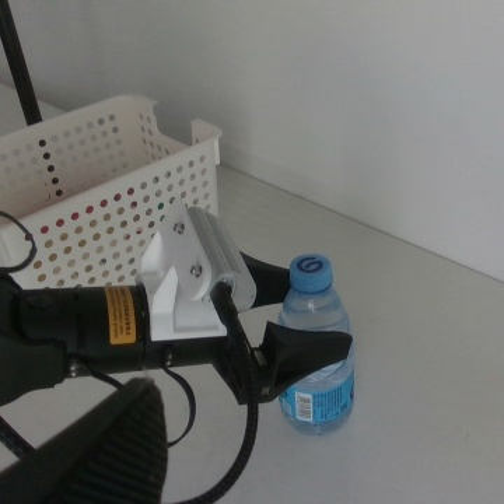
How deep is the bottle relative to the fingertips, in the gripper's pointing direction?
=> 0.33 m
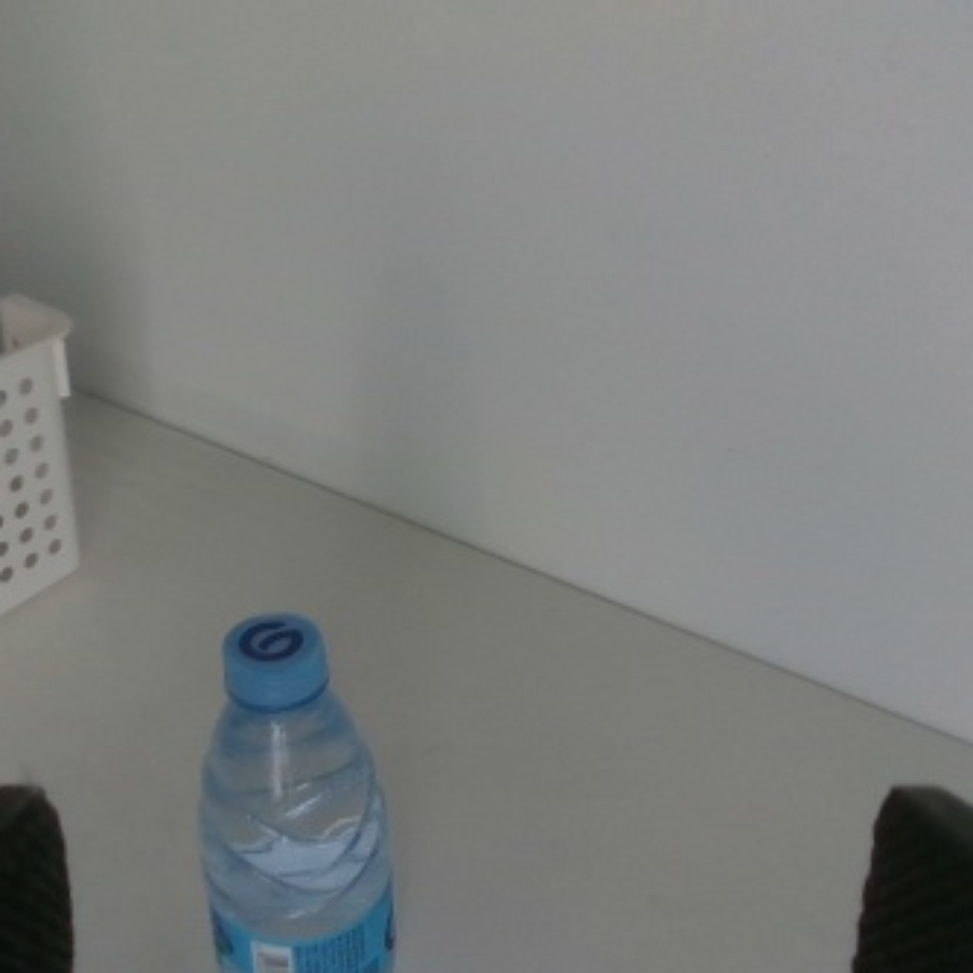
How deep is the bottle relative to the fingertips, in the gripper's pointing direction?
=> 0.25 m
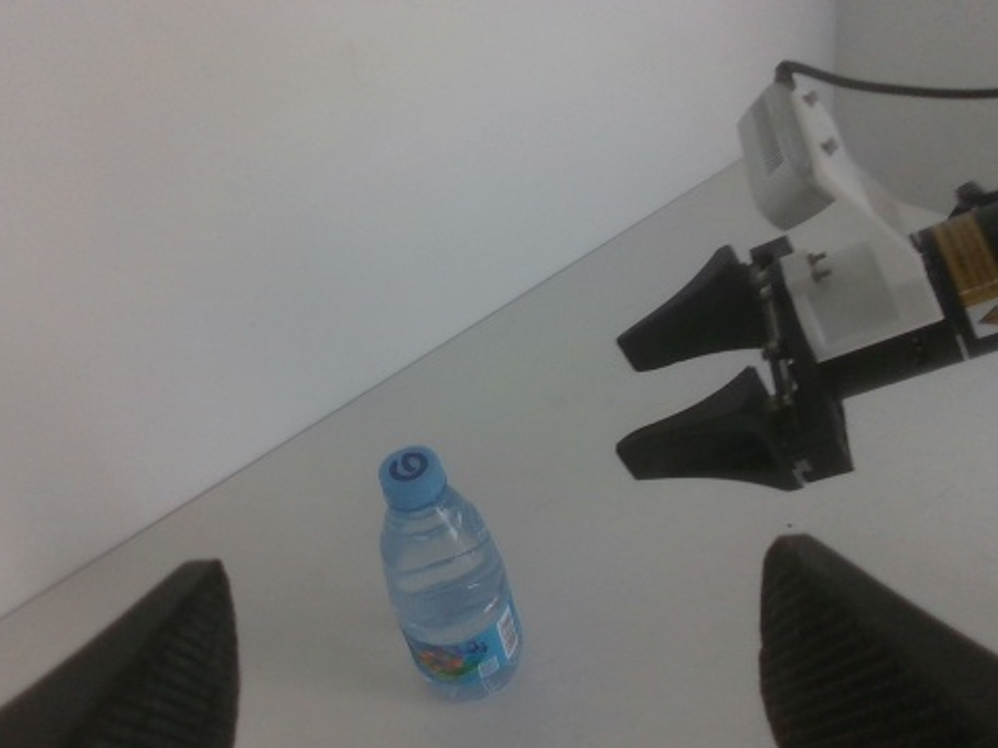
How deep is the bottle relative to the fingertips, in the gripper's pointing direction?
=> 0.30 m
